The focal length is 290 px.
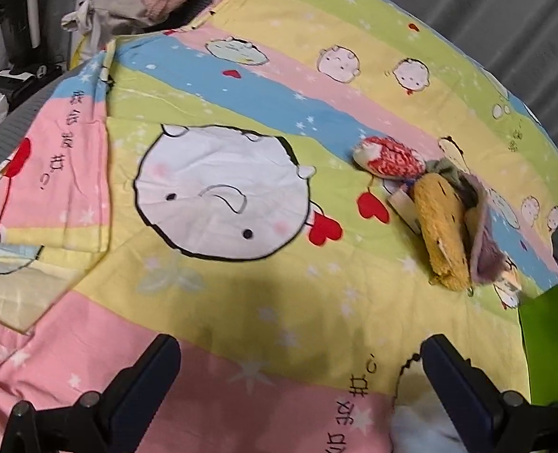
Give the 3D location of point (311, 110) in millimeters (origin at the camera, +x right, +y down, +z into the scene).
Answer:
(39, -151, 355)

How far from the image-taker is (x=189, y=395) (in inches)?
5.11

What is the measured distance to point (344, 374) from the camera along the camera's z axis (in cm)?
16.7

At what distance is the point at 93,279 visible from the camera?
14.2 cm

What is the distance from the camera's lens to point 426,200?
22.9cm

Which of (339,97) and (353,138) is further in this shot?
(339,97)

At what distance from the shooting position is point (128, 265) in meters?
0.158

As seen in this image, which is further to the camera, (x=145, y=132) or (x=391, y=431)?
(x=145, y=132)

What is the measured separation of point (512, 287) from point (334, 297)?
27.9cm

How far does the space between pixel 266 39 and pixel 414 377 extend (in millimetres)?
530

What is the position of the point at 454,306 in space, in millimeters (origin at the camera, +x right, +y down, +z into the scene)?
(171, 76, 241)

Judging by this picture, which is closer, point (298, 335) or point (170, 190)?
point (298, 335)

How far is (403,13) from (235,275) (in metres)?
0.588

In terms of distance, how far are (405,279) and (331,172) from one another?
0.424 ft

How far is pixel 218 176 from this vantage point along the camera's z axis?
23.0 centimetres

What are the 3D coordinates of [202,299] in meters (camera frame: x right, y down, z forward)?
(-0.047, 0.043, 0.168)

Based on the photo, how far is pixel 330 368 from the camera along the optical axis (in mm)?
168

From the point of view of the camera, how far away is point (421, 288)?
23.8 cm

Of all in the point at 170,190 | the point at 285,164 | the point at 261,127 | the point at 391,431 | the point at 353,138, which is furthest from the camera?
the point at 353,138

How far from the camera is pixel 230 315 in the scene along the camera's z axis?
16.9 centimetres

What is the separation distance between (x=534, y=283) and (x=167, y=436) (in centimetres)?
56.0

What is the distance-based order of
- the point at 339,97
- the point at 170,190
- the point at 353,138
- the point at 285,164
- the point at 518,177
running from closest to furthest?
the point at 170,190 → the point at 285,164 → the point at 353,138 → the point at 339,97 → the point at 518,177

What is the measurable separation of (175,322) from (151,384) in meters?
0.074
